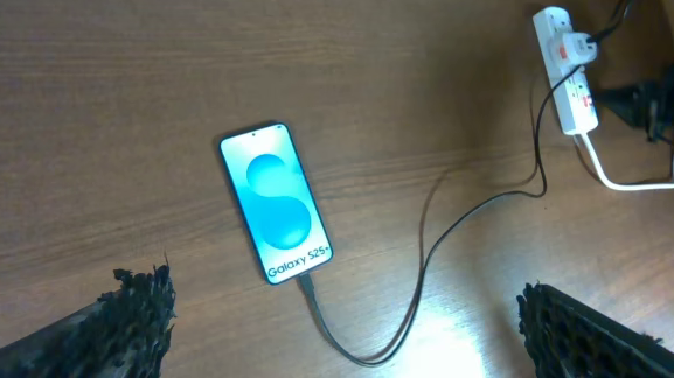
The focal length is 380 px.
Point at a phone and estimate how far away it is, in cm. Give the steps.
Location: (258, 154)
Edges: (249, 130), (302, 271)
Apparent span = √((302 − 249)² + (271 − 130)²) = 151 px
Real span ≈ 15.8 cm
Depth = focal length × real span ÷ apparent span = 380 × 15.8 ÷ 151 = 39.8 cm
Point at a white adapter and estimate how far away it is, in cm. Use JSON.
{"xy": [568, 51], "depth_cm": 56.1}
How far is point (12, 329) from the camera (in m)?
0.30
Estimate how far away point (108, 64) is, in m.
0.36
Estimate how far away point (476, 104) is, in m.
0.54
